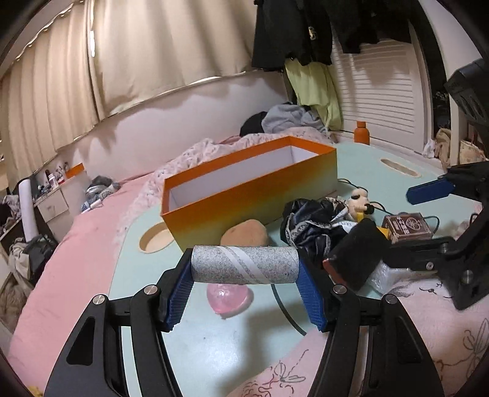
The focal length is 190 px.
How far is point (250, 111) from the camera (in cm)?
137.6
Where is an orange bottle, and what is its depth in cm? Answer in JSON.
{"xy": [361, 132], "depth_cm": 62.4}
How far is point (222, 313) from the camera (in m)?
0.150
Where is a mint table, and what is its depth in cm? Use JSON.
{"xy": [214, 342], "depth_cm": 12.6}
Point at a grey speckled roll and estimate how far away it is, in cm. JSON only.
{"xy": [244, 265], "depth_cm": 10.5}
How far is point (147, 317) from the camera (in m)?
0.055
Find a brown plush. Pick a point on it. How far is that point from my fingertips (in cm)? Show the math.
Where the fingertips would meet: at (242, 253), depth ≈ 13.1 cm
Brown plush: at (244, 234), depth ≈ 19.8 cm
Forward = object depth − fingertip depth = 19.8 − 13.1 = 6.7 cm
Right of the fingertips ≈ 0.2 cm
Down from the fingertips ≈ -0.3 cm
Distance = √(forward² + right² + down²) = √(6.7² + 0.2² + (-0.3)²) = 6.7 cm
